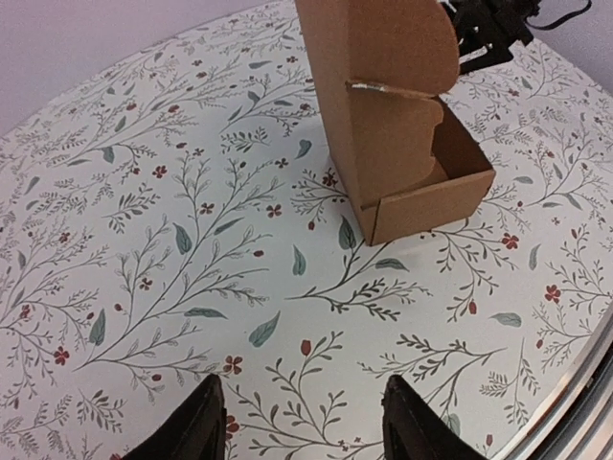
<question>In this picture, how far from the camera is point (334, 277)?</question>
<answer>25.0 cm.</answer>
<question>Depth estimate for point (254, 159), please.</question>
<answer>31.7 cm.</answer>
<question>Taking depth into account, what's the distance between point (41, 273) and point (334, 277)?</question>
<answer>29.6 cm.</answer>
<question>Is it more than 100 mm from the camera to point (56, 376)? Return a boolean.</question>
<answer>True</answer>
